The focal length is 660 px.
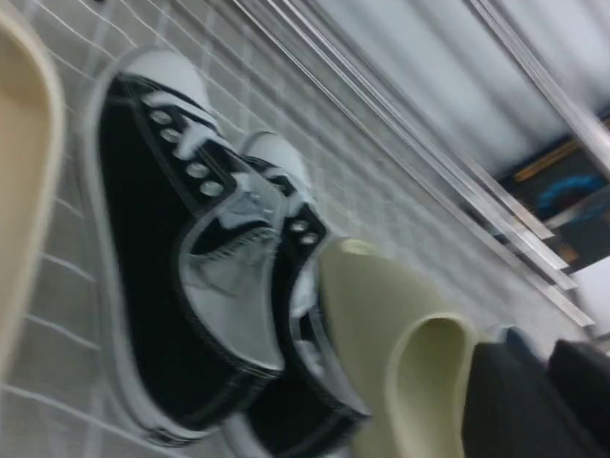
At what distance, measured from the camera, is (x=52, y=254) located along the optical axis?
35.1 centimetres

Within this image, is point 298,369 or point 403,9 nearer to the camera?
point 298,369

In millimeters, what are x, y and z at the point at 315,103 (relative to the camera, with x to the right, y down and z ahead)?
(12, -139, 739)

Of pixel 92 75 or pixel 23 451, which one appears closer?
pixel 23 451

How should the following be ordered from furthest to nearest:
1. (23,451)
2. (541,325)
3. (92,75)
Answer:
(541,325) > (92,75) > (23,451)

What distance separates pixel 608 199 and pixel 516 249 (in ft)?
0.438

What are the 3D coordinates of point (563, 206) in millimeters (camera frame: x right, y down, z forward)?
(352, -30, 927)

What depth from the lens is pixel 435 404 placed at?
0.496 meters

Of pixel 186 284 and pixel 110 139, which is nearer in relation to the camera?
pixel 186 284

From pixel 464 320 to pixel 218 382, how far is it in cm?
25.0

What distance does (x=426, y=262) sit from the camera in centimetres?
74.0

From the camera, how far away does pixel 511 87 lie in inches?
33.26

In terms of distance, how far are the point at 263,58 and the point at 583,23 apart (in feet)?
1.209

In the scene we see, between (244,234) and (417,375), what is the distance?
220 mm

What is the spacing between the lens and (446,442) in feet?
1.570

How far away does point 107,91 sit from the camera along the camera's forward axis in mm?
408

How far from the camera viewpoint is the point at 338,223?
628 mm

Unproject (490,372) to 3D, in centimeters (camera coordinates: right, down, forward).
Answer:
(3.0, 2.4, 11.1)

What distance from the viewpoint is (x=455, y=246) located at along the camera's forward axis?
83.6 cm

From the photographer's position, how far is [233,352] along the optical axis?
0.303 m

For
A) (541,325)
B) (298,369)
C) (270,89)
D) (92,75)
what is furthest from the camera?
(541,325)

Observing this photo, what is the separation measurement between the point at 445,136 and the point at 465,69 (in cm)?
8.5

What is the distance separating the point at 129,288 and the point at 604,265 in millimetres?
872
